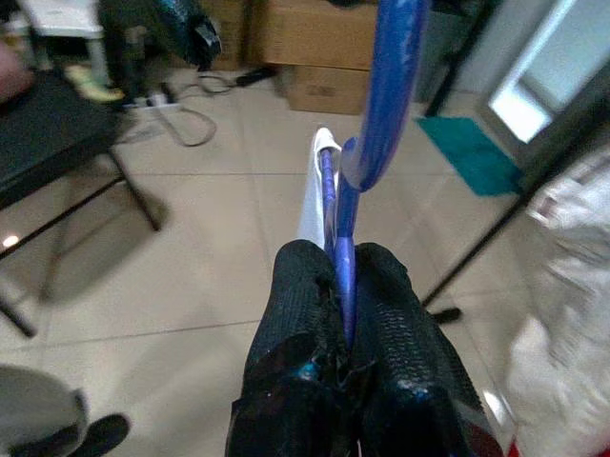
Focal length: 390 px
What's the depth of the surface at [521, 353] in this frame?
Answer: About 62.2 centimeters.
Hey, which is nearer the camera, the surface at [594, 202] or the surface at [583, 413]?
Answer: The surface at [583, 413].
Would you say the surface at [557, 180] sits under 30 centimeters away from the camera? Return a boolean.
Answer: False
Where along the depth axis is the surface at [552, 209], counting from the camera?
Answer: About 62.2 centimeters.
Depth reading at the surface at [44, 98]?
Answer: About 85.9 centimeters.
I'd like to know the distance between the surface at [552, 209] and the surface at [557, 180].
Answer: About 5.1 centimeters.
